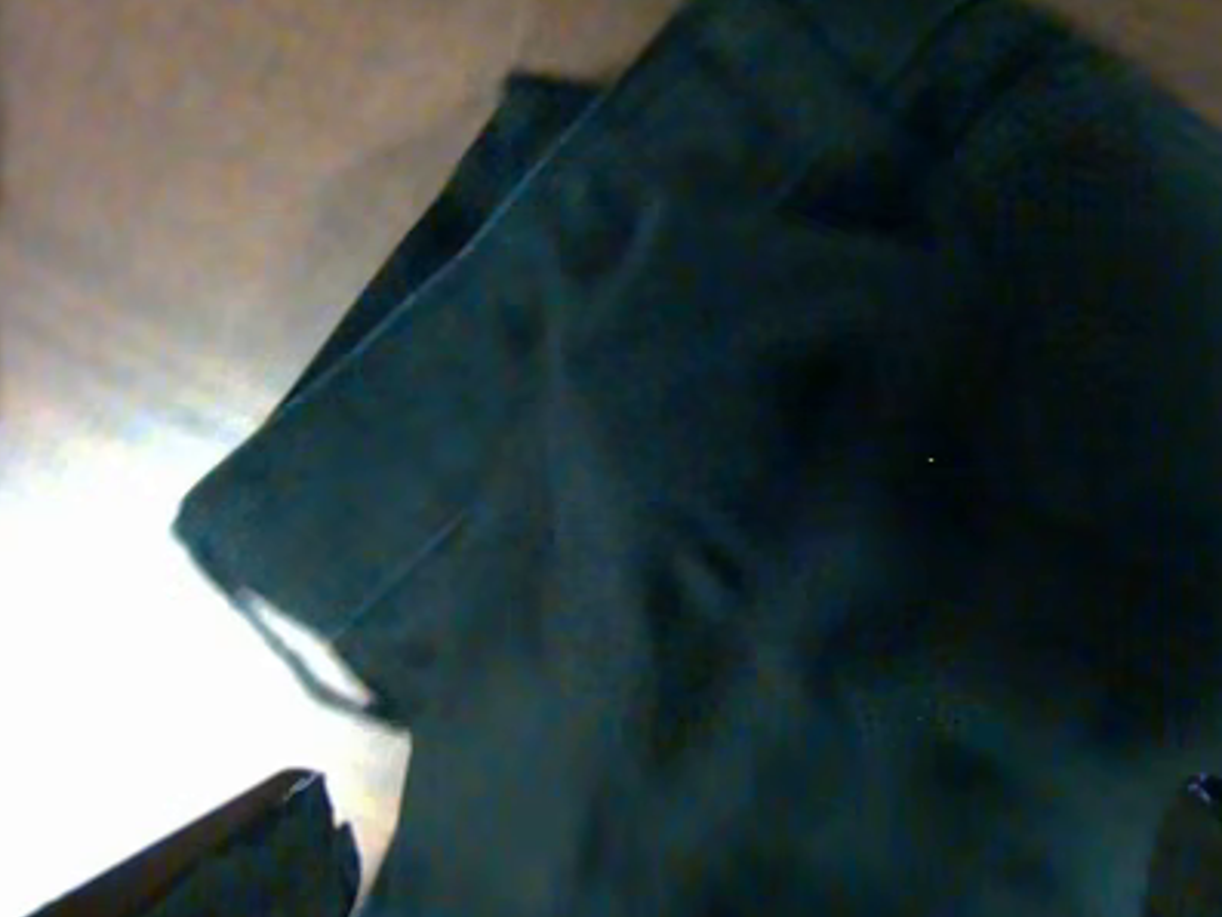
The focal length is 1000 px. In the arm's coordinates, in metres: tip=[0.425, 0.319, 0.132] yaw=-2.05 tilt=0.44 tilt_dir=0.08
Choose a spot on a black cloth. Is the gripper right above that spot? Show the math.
Black cloth: at (903, 469)
Going straight down, the gripper lands at: (894, 581)
Offset right in the picture ≈ 0.001 m
Offset up in the picture ≈ 0.026 m
Picture right, in the arm's axes = (cos(yaw), sin(yaw)) = (cos(-2.05), sin(-2.05)) = (-0.461, -0.887)
Picture up, in the arm's axes = (-sin(yaw), cos(yaw)) = (0.887, -0.461)
Move = offset right × picture right + offset up × picture up = 0.001 × (-0.461, -0.887) + 0.026 × (0.887, -0.461) = (0.023, -0.013) m
Goal = tip + move = (0.425, 0.319) + (0.023, -0.013) = (0.448, 0.306) m
Length of the move = √(0.023² + (-0.013)²) = 0.026 m
Lined up (within 0.02 m)? 0.026 ≥ 0.02, so no
